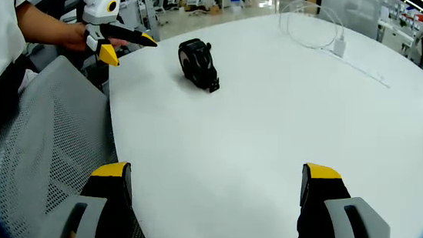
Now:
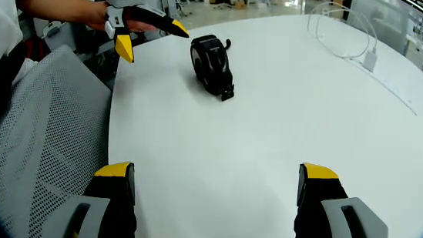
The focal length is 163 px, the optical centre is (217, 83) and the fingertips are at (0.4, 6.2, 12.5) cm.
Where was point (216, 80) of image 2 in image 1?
[203, 76]
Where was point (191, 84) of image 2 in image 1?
[181, 82]
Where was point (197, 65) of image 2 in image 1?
[185, 64]
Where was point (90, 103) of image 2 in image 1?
[90, 108]
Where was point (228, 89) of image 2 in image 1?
[214, 82]
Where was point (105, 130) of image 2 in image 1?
[108, 131]
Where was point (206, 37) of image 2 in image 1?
[191, 40]
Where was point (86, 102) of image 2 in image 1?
[86, 107]
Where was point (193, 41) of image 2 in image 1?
[181, 44]
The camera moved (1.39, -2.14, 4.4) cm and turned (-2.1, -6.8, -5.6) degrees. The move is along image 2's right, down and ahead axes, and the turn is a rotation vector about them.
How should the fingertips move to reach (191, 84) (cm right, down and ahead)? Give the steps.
In image 1: (181, 82)
Lens distortion: too large to triangulate
Estimated depth ≈ 31.1 cm
Right of the camera = (x − centre x) × depth / focal length = (191 − 217) × 31.1 / 163 = -5.0 cm
Down from the camera = (y − centre y) × depth / focal length = (84 − 83) × 31.1 / 163 = 0.2 cm
Offset = (right, down, depth) − fingertips = (-5.0, 0.2, 31.1) − (0.4, 6.2, 12.5) = (-5.4, -6.0, 18.6) cm
Would the fingertips close on that exact spot? no
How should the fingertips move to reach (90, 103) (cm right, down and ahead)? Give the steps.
In image 1: (90, 108)
Lens distortion: large, but it has little effect on this depth
With the camera's turn undone = (90, 108) rotated by (2.1, 6.8, 5.6) degrees = (118, 90)
Disparity in x = 118 − 90 = 28 px
Pixels from centre = 118 − 217 = -99 px
Depth = (focal length × move right − pixels from centre × move ahead) / disparity = (163 × 1.39 − (-99) × 4.4) / 28 = (226.57 − (-435.6)) / 28 = 662.17 / 28 = 23.6 cm
Right of the camera ≈ -23.6 cm
Down from the camera ≈ 3.7 cm
Offset = (right, down, depth) − fingertips = (-23.6, 3.7, 23.6) − (0.4, 6.2, 12.5) = (-24.0, -2.5, 11.1) cm
Would the fingertips close on that exact spot? no
